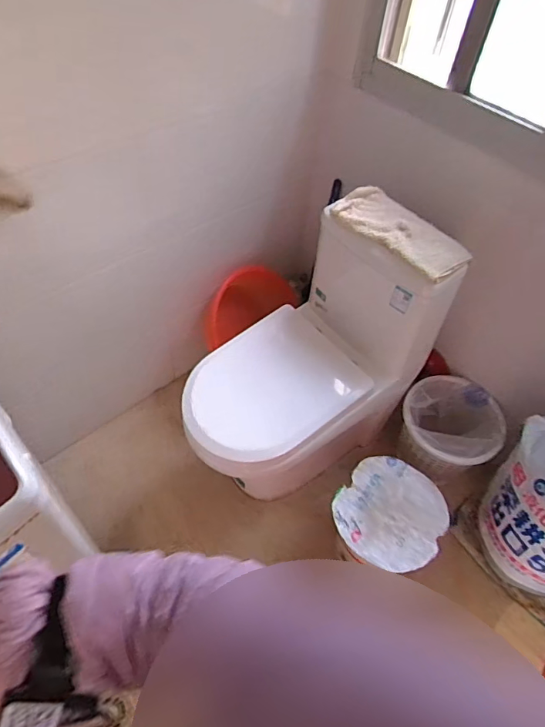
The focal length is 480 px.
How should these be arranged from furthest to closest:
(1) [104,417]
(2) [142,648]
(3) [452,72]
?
(1) [104,417], (3) [452,72], (2) [142,648]

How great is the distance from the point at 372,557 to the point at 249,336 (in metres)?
0.619

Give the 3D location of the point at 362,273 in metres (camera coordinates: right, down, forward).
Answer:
(0.215, -0.216, 1.145)

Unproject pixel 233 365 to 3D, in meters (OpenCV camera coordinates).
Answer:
(-0.102, 0.004, 1.269)

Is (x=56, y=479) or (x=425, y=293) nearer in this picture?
(x=425, y=293)

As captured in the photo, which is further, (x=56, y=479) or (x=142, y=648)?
(x=56, y=479)

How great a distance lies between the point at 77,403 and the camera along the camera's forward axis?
1.541m

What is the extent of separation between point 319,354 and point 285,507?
1.636 feet

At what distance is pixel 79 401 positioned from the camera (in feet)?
5.065

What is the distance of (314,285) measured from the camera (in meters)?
1.329

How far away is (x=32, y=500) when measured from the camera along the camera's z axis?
2.029 feet

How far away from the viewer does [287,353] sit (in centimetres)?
125.6

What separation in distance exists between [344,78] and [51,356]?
1149mm

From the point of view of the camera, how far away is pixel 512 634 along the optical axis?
1323 mm

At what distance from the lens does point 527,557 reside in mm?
1151

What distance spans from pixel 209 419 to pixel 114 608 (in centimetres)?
90.6

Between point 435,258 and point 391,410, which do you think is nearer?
point 435,258

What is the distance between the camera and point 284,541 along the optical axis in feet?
4.600

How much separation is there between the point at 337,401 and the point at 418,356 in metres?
0.239

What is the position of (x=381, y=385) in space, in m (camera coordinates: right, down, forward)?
(0.303, 0.061, 1.346)

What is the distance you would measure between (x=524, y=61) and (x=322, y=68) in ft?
1.616

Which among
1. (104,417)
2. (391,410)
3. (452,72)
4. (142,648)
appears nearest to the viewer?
(142,648)

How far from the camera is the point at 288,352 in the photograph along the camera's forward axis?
1.255 m
